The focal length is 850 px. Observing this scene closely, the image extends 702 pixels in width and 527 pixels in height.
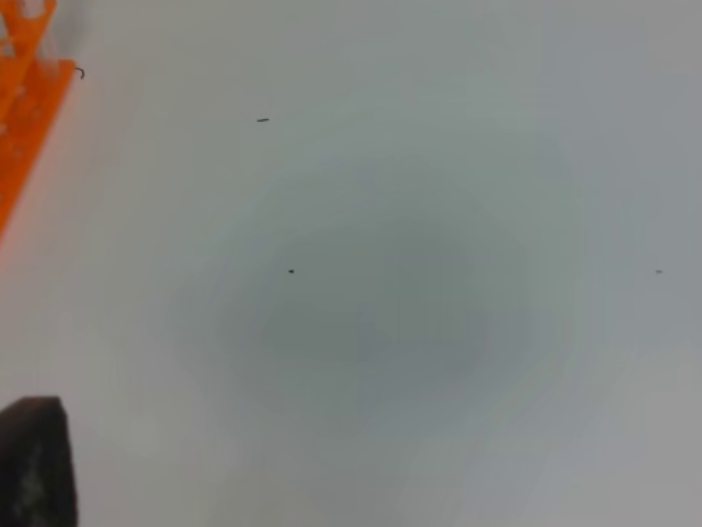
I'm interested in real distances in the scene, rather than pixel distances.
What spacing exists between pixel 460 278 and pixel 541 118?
151 mm

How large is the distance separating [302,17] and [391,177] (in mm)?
177

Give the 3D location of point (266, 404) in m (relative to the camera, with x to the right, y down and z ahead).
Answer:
(-0.041, 0.069, 0.420)

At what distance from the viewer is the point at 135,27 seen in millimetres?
615

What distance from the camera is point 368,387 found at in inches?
16.82

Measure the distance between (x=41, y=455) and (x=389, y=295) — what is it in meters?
0.360

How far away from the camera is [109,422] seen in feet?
1.356

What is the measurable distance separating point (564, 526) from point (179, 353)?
0.203m

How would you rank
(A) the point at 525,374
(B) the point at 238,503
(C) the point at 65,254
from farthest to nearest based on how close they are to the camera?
(C) the point at 65,254, (A) the point at 525,374, (B) the point at 238,503

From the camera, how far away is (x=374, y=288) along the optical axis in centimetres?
46.7

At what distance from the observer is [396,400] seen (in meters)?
0.423

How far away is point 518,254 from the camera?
48.3 cm

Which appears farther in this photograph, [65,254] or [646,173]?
[646,173]

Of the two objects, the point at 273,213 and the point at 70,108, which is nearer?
the point at 273,213

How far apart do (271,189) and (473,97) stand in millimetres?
158

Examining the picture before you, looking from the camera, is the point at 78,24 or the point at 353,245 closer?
the point at 353,245

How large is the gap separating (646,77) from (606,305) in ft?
0.685

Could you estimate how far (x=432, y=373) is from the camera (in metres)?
0.432

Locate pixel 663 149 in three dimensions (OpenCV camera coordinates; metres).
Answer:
(0.199, -0.073, 0.541)

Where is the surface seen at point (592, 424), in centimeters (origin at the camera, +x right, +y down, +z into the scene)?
(11.7, 7.8, 41.5)

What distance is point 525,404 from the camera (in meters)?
0.422

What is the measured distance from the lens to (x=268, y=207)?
50.4cm

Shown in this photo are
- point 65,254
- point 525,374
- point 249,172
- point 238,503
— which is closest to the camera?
point 238,503
